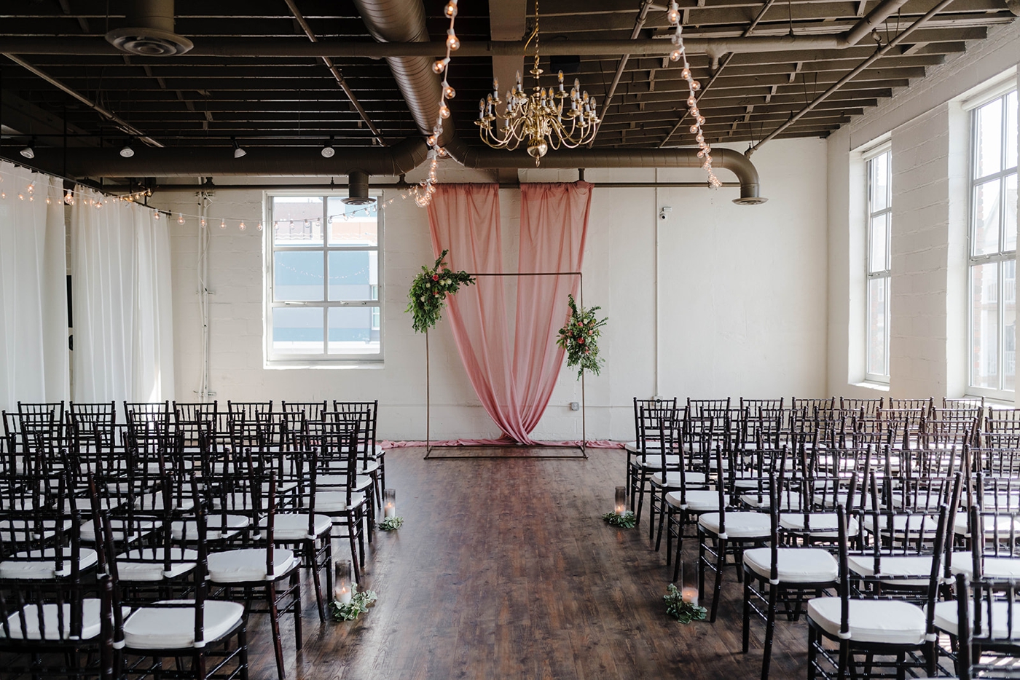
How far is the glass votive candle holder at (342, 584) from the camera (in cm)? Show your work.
Edges: (343, 559), (343, 603)
Physical size ≈ 27.8 cm
Apparent size = 603 - 559 = 44 px
Focal length ≈ 690 px
Depth = focal length × physical size / apparent size = 690 × 27.8 / 44 = 436.0 cm
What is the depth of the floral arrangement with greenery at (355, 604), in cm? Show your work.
Edges: (336, 620), (369, 589)
Physical size ≈ 26.2 cm
Apparent size = √((369 - 336)² + (620 - 589)²) = 45 px
Depth = focal length × physical size / apparent size = 690 × 26.2 / 45 = 401.7 cm
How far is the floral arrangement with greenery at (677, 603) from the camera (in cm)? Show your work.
Edges: (666, 588), (705, 618)
Physical size ≈ 27.6 cm
Apparent size = √((705 - 666)² + (618 - 588)²) = 49 px
Depth = focal length × physical size / apparent size = 690 × 27.6 / 49 = 388.7 cm
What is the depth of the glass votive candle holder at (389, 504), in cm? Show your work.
Edges: (389, 488), (389, 519)
Physical size ≈ 27.8 cm
Apparent size = 519 - 488 = 31 px
Depth = focal length × physical size / apparent size = 690 × 27.8 / 31 = 618.8 cm
